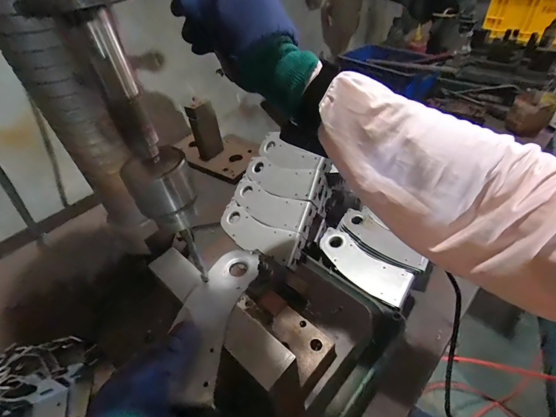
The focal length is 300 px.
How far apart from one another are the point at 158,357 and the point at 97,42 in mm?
247

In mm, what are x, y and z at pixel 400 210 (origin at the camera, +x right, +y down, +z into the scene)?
(113, 2, 281)

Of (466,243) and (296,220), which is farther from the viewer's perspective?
(296,220)

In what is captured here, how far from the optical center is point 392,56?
1.060 metres

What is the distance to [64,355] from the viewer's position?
439 mm

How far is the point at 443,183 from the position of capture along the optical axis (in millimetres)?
255

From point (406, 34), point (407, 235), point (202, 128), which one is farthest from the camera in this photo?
point (406, 34)

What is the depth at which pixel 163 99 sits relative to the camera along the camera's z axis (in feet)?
3.823

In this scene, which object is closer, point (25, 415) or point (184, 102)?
point (25, 415)

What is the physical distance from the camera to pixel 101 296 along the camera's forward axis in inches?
23.97

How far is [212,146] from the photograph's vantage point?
857 millimetres

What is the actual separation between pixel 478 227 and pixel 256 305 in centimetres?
29.6

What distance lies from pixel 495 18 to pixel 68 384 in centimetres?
191.9

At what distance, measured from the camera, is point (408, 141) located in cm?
25.6

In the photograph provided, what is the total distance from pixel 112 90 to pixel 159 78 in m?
1.105

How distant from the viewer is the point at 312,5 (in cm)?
185.3

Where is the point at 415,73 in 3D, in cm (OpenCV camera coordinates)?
(41.3, -40.5, 91.1)

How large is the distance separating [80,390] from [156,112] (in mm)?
1009

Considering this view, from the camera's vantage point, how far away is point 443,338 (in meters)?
0.466

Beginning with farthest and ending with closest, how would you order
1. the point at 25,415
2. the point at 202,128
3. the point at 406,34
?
the point at 406,34 → the point at 202,128 → the point at 25,415

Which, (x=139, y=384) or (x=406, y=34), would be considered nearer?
(x=139, y=384)

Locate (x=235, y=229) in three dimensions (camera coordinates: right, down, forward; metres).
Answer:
(-0.080, 0.040, 0.570)

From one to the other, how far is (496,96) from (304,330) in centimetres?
100.9
